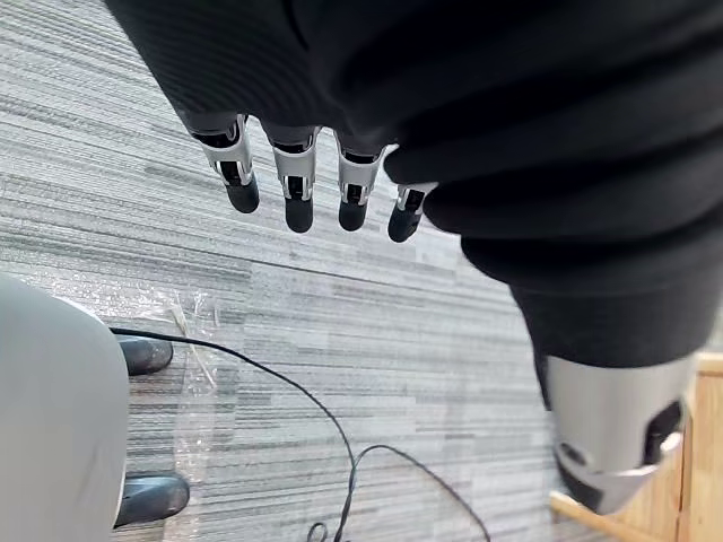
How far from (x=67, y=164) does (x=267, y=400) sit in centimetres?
48.3

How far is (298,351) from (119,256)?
0.325 metres

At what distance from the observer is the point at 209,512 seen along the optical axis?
0.557 meters

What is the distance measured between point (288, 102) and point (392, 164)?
27 millimetres

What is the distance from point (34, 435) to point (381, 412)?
23.72 inches

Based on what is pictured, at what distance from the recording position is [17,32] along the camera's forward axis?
49.6 cm

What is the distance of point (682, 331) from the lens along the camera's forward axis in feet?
0.177

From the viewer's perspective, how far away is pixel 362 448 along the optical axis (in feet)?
2.219

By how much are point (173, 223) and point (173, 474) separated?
402 millimetres

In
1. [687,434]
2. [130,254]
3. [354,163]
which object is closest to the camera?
[354,163]

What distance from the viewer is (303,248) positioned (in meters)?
0.658

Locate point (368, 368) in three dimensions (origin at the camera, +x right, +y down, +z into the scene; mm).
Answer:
(-4, 178, 696)

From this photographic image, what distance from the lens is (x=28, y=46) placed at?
501 millimetres

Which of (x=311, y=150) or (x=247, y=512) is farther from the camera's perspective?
(x=247, y=512)

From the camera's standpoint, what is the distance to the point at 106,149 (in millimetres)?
536

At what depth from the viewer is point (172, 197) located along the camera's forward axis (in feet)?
1.867

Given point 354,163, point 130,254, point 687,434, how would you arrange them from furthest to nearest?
point 687,434 > point 130,254 > point 354,163

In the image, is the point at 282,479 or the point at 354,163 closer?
the point at 354,163

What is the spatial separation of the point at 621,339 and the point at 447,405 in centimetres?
77.4

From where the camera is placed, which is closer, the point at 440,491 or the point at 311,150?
the point at 311,150

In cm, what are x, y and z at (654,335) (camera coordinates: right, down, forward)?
(4.5, 0.9, 5.4)

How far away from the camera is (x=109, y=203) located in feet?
1.746

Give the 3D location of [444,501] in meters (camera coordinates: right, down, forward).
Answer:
(0.161, 0.482, 0.748)
